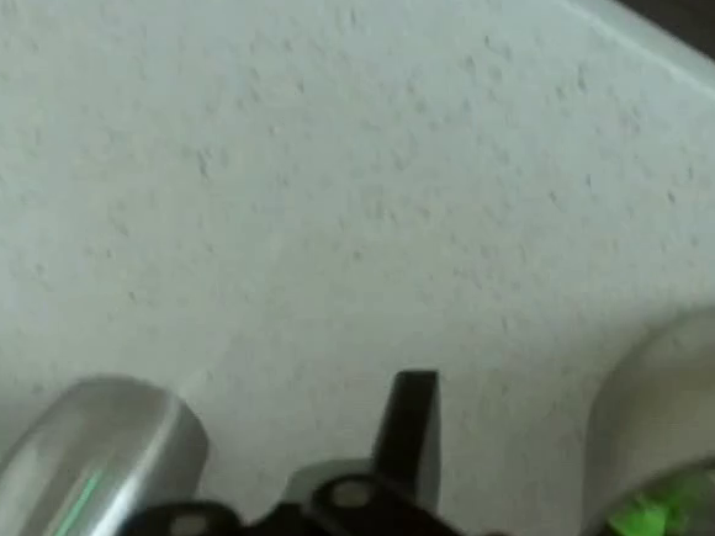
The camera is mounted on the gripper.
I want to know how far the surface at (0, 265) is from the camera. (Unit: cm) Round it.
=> 45 centimeters
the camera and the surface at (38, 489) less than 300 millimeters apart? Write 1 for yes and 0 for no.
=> 0
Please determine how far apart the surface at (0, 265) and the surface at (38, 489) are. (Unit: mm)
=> 105 millimeters
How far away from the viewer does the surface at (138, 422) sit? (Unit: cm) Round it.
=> 46 centimeters
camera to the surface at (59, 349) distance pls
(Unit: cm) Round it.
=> 47 centimeters
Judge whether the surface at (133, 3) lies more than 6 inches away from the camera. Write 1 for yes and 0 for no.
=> 1
